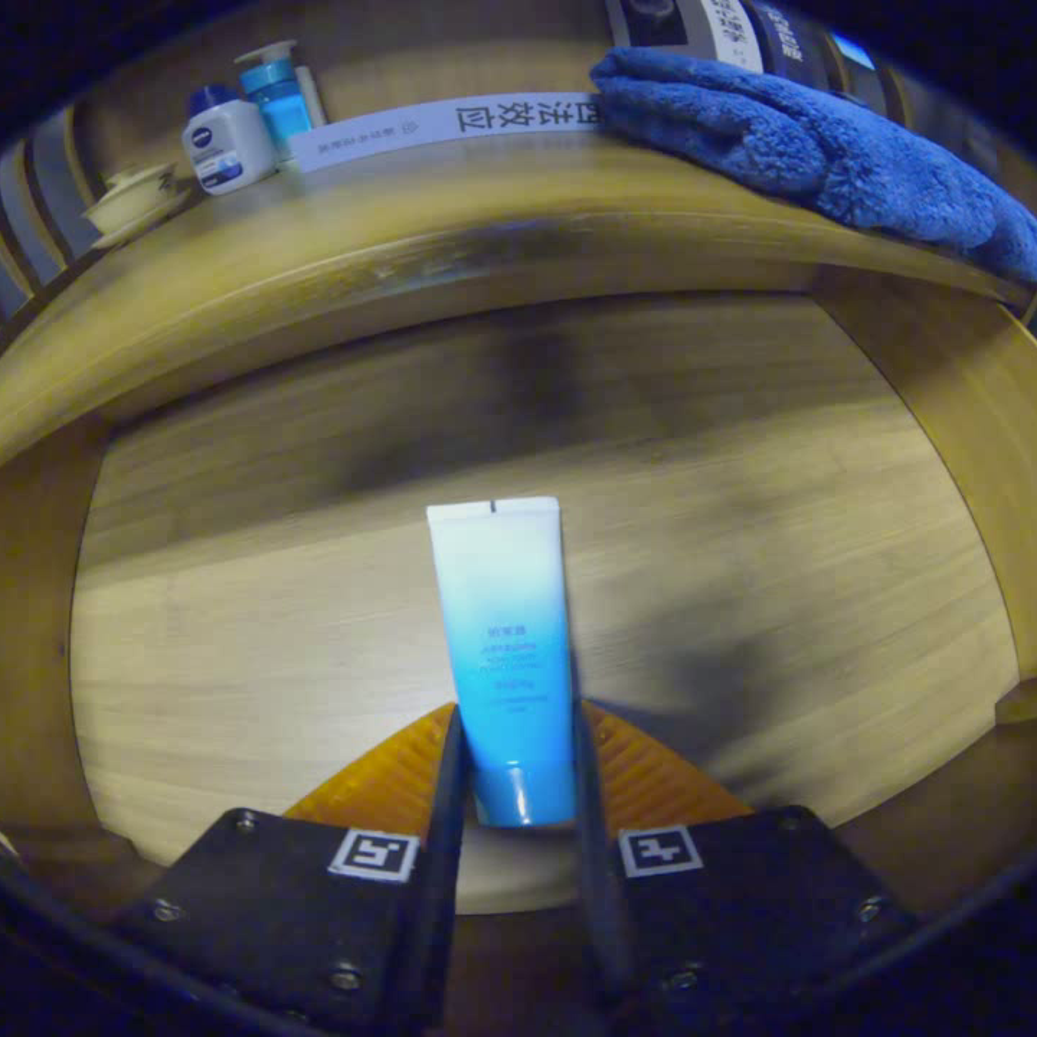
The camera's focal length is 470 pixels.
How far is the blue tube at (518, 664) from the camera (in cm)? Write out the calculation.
Real size ≈ 3.6 cm
Opposite edges: (451, 672), (574, 658)
Apparent size = √((574 − 451)² + (672 − 658)²) = 124 px
Distance = focal length × real size / apparent size = 470 × 3.6 / 124 = 13.6 cm
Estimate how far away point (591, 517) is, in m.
0.175
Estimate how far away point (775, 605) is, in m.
0.155
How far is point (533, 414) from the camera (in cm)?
19.7
